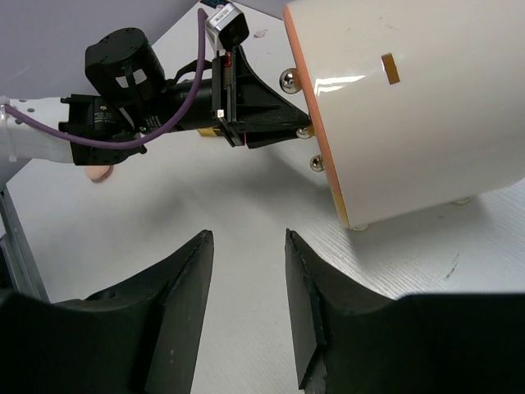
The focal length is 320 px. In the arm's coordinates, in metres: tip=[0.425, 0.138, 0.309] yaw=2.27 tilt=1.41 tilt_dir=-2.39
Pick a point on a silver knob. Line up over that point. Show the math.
Silver knob: at (289, 81)
Spot straight below the gripper: (334, 326)
Gap right in the image ≈ 0.007 m (measured parallel to the ground, though from here the point appears left of the landing spot)
Gap up in the image ≈ 0.181 m
Image right, in the arm's axes = (cos(yaw), sin(yaw)) = (cos(2.27), sin(2.27)) = (-0.644, 0.765)
Image up, in the arm's axes = (-sin(yaw), cos(yaw)) = (-0.765, -0.644)
Move = gap right × image right + gap up × image up = 0.007 × (-0.644, 0.765) + 0.181 × (-0.765, -0.644) = (-0.143, -0.111) m
New position = tip + move = (0.425, 0.138) + (-0.143, -0.111) = (0.282, 0.027) m
Length of the move = √((-0.143)² + (-0.111)²) = 0.181 m
Lined up already (within 0.02 m)? 0.181 ≥ 0.02, so no
